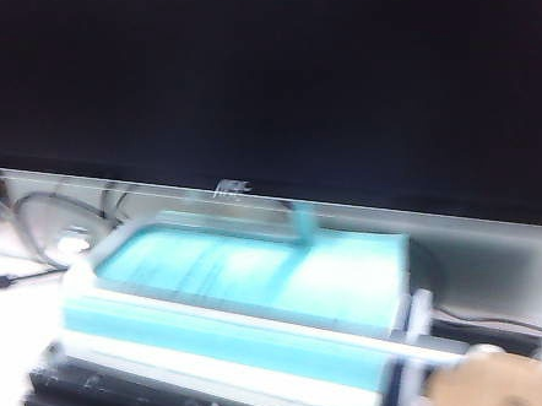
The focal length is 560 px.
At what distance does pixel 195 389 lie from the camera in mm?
417

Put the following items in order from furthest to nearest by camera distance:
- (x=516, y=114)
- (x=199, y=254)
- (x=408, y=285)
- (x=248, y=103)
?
1. (x=408, y=285)
2. (x=199, y=254)
3. (x=248, y=103)
4. (x=516, y=114)

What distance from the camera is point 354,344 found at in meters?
0.388

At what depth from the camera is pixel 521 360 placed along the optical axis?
0.399 metres

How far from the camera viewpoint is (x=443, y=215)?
384 mm

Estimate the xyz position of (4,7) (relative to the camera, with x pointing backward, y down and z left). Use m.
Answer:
(-0.414, -0.146, 0.200)

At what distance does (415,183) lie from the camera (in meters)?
0.380

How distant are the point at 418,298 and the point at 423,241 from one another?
0.252 ft

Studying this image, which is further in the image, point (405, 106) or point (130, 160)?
point (130, 160)

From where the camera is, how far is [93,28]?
401mm

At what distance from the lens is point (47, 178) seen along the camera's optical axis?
46.5 centimetres

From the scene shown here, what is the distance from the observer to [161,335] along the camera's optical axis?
42.0cm

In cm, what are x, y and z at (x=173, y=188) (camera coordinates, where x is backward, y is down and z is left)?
(-43.5, -1.2, 7.6)

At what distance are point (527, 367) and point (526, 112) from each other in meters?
0.177

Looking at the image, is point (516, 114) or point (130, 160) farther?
point (130, 160)

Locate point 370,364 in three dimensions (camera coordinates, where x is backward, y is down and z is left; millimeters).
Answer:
(-380, 109, -67)

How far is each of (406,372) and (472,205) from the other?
0.480ft

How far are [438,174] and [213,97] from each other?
16.4 centimetres

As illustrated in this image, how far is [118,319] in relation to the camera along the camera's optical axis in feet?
1.396

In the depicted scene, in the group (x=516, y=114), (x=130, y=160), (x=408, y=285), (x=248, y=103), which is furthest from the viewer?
(x=408, y=285)

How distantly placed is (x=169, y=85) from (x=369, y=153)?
5.95 inches

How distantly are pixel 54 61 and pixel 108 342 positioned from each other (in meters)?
0.220

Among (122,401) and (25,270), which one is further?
(25,270)
